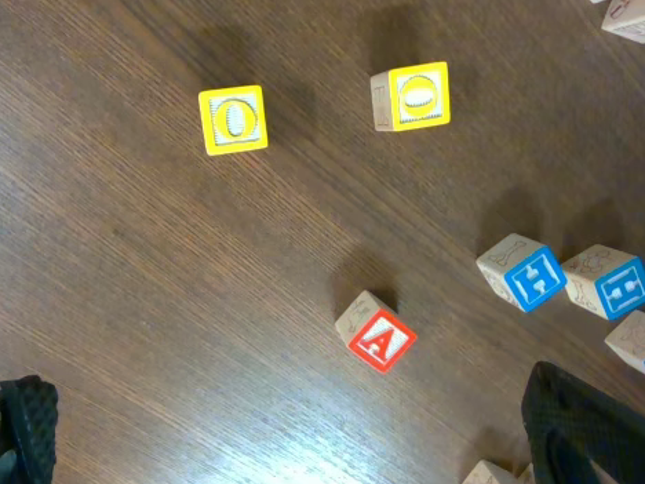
closer: the spot at pixel x=261, y=159 or the spot at pixel x=259, y=414	The spot at pixel x=261, y=159.
Euclidean distance the spot at pixel x=105, y=334 to the spot at pixel x=374, y=304	0.160 meters.
3D dist the spot at pixel x=303, y=86 to the spot at pixel x=259, y=414	0.204 meters.
line length the spot at pixel x=128, y=265 to the spot at pixel x=558, y=102	0.269 meters.
camera-to-spot at pixel x=303, y=86 distance	0.245 meters.
